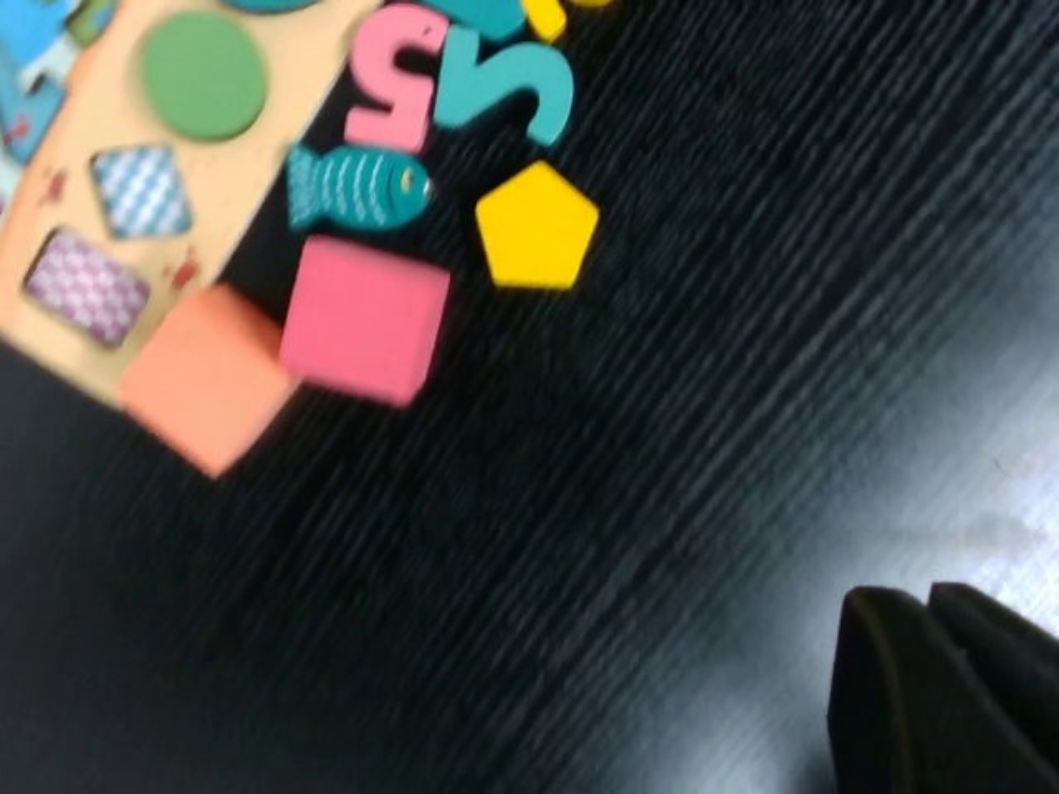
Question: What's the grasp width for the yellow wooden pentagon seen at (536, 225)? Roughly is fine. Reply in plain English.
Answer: The span of the yellow wooden pentagon seen at (536, 225) from edge to edge is 3 centimetres.

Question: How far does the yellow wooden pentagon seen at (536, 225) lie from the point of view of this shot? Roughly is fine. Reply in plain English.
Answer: The estimated depth of the yellow wooden pentagon seen at (536, 225) from the camera is 27 centimetres.

